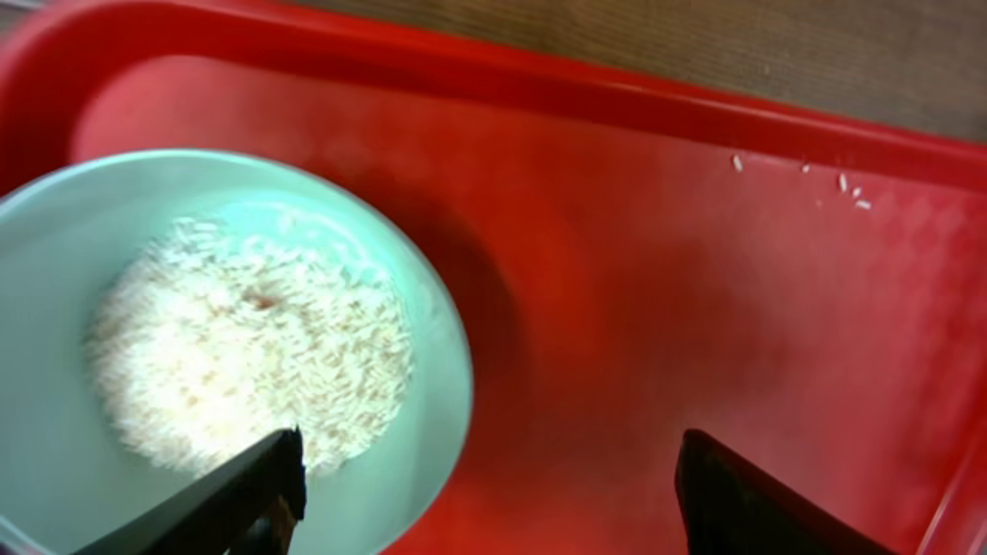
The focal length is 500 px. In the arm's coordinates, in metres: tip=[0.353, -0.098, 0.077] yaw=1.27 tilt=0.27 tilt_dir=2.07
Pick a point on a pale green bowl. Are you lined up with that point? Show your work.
Pale green bowl: at (80, 218)
Where the gripper would land: (465, 379)
Error right in the image ~ -0.087 m
Error up in the image ~ 0.040 m
Image right, in the arm's axes = (cos(yaw), sin(yaw)) = (cos(1.27), sin(1.27)) = (0.296, 0.955)
Image up, in the arm's axes = (-sin(yaw), cos(yaw)) = (-0.955, 0.296)
Move = error right * image right + error up * image up = -0.087 * (0.296, 0.955) + 0.040 * (-0.955, 0.296) = (-0.064, -0.071) m
Target = tip + move = (0.353, -0.098) + (-0.064, -0.071) = (0.289, -0.169) m
Length of the move = sqrt((-0.064)**2 + (-0.071)**2) = 0.096 m
Lined up (within 0.02 m)? 0.096 >= 0.02, so no
